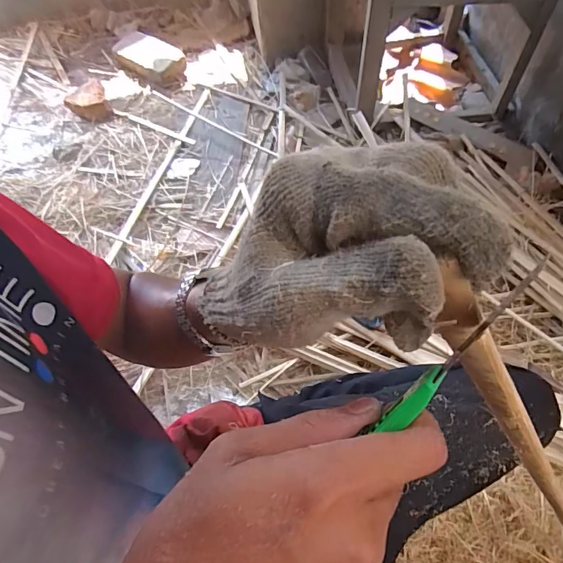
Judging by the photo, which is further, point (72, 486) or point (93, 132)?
point (93, 132)

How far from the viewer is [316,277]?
6.44 inches

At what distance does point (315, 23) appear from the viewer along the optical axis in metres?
1.29

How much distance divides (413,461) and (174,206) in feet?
3.47

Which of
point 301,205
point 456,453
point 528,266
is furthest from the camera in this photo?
point 528,266

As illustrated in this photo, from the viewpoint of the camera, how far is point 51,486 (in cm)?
24.8

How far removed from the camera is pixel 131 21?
158.9 cm

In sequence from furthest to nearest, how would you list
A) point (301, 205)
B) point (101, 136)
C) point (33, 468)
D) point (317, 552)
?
point (101, 136), point (33, 468), point (301, 205), point (317, 552)

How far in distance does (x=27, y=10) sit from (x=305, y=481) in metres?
1.83

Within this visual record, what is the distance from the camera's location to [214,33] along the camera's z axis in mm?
1588

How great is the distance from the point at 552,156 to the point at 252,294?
1243 mm

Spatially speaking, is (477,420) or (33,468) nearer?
(33,468)

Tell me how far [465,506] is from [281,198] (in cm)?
70.9

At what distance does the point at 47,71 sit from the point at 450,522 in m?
1.62

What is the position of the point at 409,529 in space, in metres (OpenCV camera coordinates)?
(0.147, 0.285, 0.462)

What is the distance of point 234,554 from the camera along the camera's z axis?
0.437ft

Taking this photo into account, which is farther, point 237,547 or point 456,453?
point 456,453

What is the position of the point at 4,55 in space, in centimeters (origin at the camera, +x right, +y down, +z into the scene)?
(-83.5, -68.0, 154.6)

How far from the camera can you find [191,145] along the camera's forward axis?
4.104 feet

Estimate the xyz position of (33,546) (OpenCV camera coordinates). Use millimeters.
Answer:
(-125, 136, 227)

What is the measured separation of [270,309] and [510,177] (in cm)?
112.5

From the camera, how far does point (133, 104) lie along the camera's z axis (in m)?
1.40

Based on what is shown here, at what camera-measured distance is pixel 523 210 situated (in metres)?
1.01
